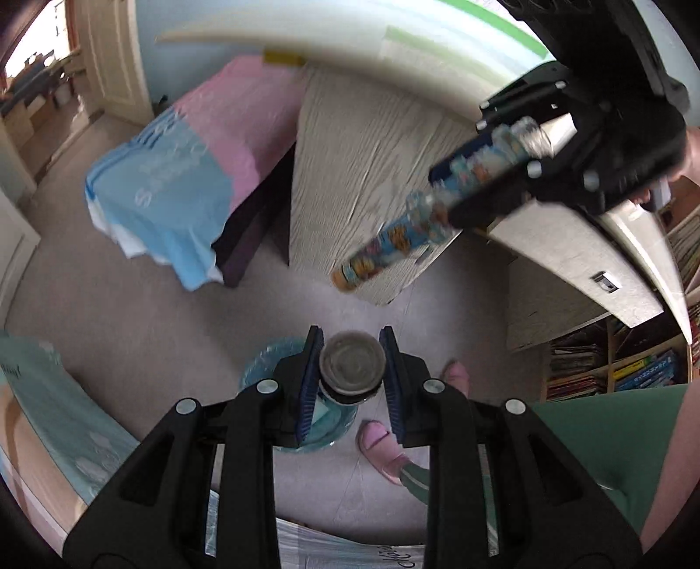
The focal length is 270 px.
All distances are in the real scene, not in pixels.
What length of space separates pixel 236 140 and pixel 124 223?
0.320m

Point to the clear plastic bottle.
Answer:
[394,237]

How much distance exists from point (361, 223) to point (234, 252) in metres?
0.373

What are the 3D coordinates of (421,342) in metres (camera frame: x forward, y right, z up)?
(0.862, 0.237, -0.216)

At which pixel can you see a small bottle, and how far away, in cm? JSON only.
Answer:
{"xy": [352, 367], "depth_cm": 9.4}

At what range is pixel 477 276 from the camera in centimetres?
102.4

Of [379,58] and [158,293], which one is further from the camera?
[158,293]

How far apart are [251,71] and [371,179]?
0.723 meters

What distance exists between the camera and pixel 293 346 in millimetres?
530

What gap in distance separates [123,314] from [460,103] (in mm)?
1036

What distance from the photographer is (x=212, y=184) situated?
1.524 ft

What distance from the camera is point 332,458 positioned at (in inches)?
26.01

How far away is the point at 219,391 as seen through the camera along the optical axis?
2.190ft

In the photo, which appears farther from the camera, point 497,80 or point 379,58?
point 497,80

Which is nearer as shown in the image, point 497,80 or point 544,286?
point 497,80

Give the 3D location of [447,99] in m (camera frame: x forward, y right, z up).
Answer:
(0.208, 0.093, 0.173)

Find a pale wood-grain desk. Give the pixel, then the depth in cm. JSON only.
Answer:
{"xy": [372, 153], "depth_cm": 37.5}

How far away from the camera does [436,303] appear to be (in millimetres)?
934

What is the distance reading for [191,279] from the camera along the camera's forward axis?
21.48 inches

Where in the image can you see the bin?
[258,372]

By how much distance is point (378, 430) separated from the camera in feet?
2.340
